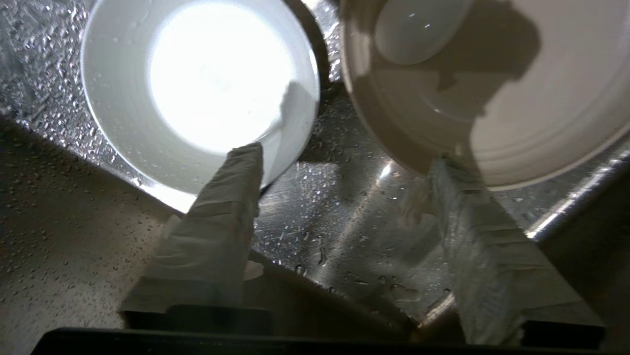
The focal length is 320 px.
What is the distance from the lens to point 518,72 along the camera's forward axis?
0.699 feet

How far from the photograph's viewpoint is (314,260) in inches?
10.20

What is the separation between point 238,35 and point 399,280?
0.221m

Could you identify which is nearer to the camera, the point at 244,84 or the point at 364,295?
the point at 244,84

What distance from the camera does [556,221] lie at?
25.3 cm

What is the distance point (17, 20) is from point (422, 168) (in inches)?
10.53

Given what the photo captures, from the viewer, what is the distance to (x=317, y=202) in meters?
0.243

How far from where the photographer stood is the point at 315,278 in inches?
10.44

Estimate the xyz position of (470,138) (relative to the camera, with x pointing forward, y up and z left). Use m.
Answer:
(0.226, 0.028, -0.110)

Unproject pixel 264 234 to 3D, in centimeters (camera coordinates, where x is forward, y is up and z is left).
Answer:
(25.2, -4.3, 4.0)

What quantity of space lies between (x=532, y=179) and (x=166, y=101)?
0.248 metres

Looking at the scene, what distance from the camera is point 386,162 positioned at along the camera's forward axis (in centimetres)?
23.6

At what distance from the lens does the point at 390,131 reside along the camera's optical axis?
0.210 meters

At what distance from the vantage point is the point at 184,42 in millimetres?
196

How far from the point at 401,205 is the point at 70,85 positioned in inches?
9.69

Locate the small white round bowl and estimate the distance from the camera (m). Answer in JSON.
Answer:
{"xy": [196, 93], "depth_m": 0.208}
